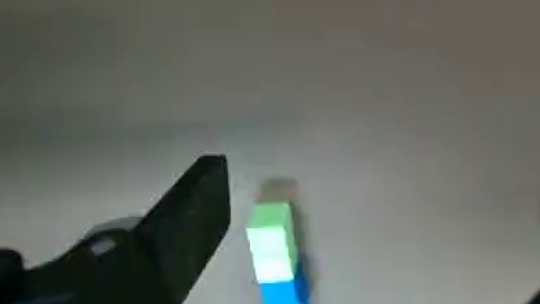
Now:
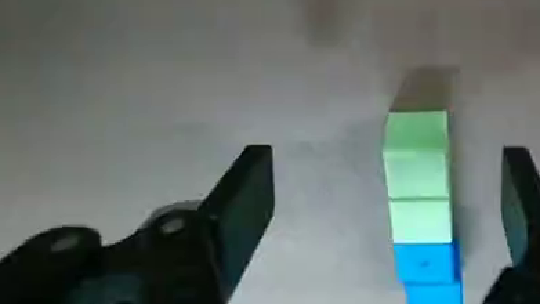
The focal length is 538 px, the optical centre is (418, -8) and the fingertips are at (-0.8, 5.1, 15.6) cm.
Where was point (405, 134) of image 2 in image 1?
[265, 217]
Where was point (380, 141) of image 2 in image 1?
[245, 222]
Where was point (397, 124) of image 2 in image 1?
[258, 211]
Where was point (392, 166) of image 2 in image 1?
[255, 237]
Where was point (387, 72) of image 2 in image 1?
[251, 182]
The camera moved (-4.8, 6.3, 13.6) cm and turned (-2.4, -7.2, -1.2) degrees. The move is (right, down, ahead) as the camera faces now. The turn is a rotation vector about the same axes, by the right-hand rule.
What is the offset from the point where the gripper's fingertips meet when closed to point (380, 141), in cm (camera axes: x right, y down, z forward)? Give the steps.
In image 1: (245, 222)
Lens distortion: small
Corrected for the turn = (245, 222) rotated by (2.4, 7.2, 1.2) degrees = (315, 186)
Disparity in x = 315 − 380 = -65 px
Pixels from centre = 315 − 418 = -103 px
Depth = (focal length × move right − pixels from centre × move ahead) / disparity = (538 × (-4.8) − (-103) × 13.6) / (-65) = (-2582.4 − (-1400.8)) / (-65) = -1181.6 / (-65) = 18.2 cm
Right of the camera = (x − centre x) × depth / focal length = (380 − 418) × 18.2 / 538 = -1.3 cm
Down from the camera = (y − centre y) × depth / focal length = (141 − (-8)) × 18.2 / 538 = 5.0 cm
From the fingertips = (right, down, depth) − fingertips = (-1.3, 5.0, 18.2) − (-0.8, 5.1, 15.6) = (-0.5, -0.1, 2.6) cm
Is that point where the fingertips would close? no
